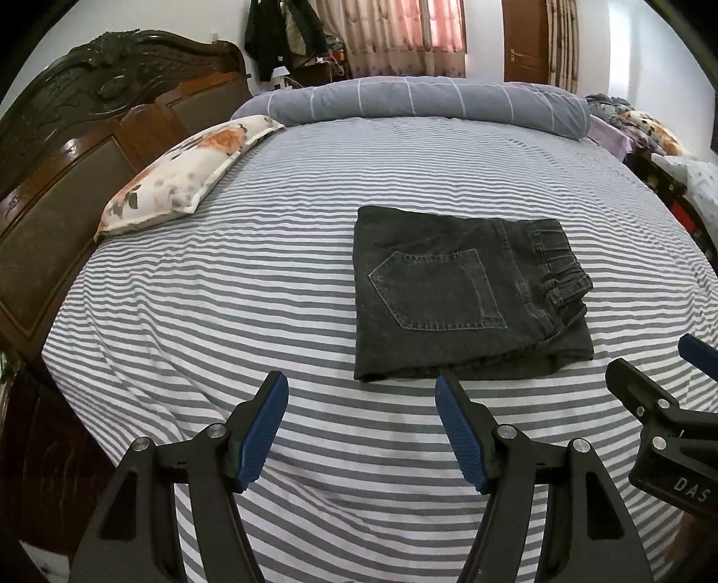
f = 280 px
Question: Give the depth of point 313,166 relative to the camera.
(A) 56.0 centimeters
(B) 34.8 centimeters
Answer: A

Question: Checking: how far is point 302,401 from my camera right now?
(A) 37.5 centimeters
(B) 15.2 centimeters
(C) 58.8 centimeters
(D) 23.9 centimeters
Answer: D

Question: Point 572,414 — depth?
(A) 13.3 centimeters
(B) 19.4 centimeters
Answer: B

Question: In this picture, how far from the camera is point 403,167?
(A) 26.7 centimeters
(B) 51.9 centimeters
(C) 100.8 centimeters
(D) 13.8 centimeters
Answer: B

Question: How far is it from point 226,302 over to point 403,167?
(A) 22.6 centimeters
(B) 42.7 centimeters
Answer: B

